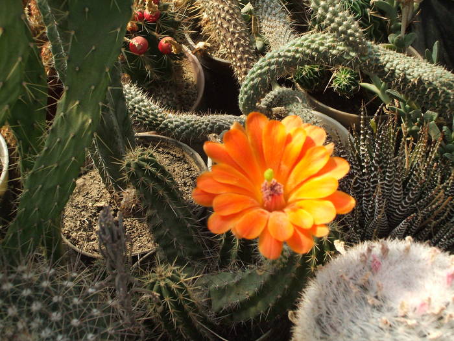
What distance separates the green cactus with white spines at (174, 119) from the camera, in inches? 19.1
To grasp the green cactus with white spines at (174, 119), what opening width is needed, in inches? 0.7
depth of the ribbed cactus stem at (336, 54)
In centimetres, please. 44.8
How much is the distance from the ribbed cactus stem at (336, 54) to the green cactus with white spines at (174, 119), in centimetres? 11.8
